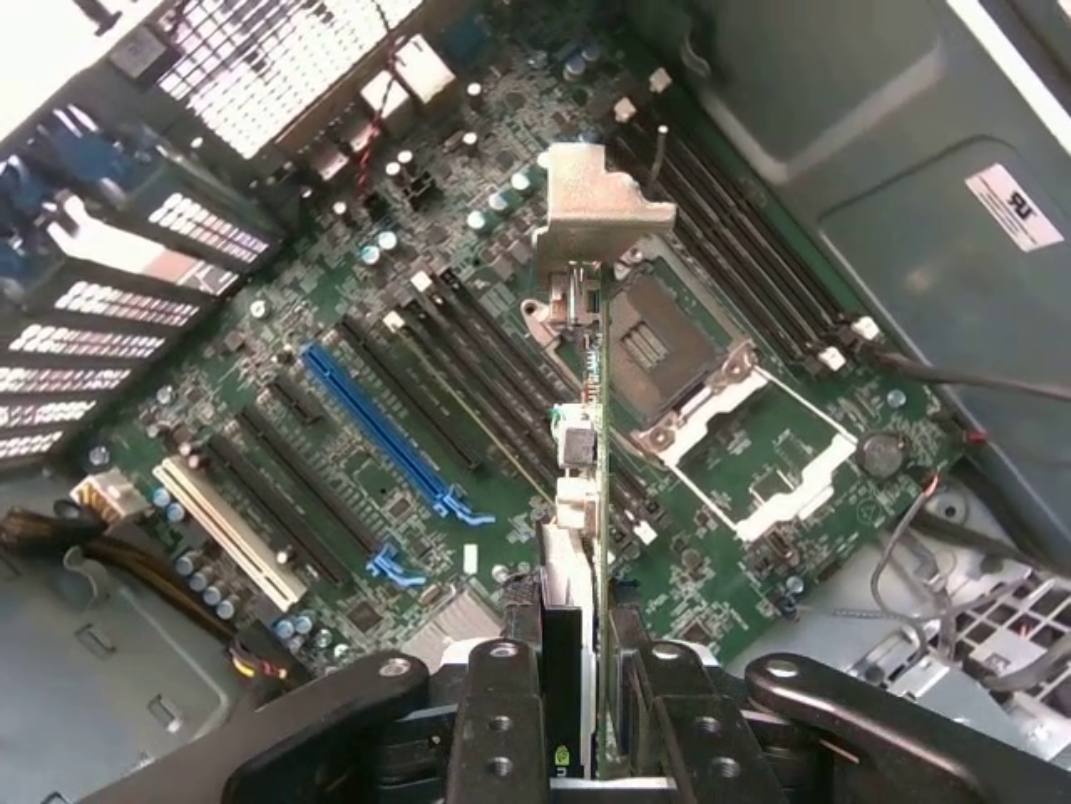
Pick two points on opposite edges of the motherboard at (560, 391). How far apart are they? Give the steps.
Actual size ≈ 30.7 cm
Edge pixels: (298, 654), (763, 188)
Apparent size = √((763 − 298)² + (654 − 188)²) = 658 px
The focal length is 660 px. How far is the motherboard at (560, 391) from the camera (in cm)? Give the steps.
Distance from the camera = focal length × actual size / apparent size = 660 × 30.7 / 658 = 30.8 cm
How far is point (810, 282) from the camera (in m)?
0.303
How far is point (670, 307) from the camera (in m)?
0.304
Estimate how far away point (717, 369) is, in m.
0.306
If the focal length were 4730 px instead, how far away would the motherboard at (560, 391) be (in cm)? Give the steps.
Distance from the camera = focal length × actual size / apparent size = 4730 × 30.7 / 658 = 220.7 cm
